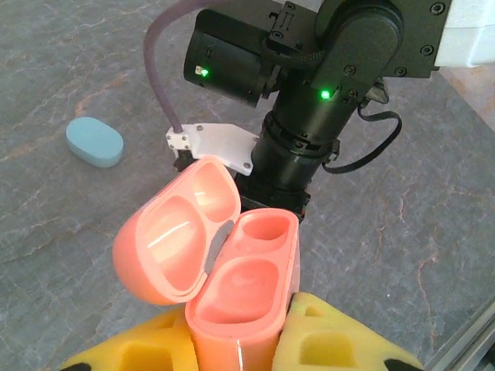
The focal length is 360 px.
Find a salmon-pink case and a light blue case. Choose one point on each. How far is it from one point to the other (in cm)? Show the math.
Salmon-pink case: pixel (242, 322), depth ≈ 7.3 cm
Light blue case: pixel (94, 142), depth ≈ 36.6 cm
Difference across the image ≈ 15.9 cm
Depth difference = 36.6 − 7.3 = 29.3 cm
Straight-line distance = √(difference across the image² + depth difference²) = √(15.9² + 29.3²) = 33.3 cm
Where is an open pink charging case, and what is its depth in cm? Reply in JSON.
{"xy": [237, 304], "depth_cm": 7.8}
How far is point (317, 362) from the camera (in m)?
0.07
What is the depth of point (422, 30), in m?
0.19
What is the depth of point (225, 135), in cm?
32.7
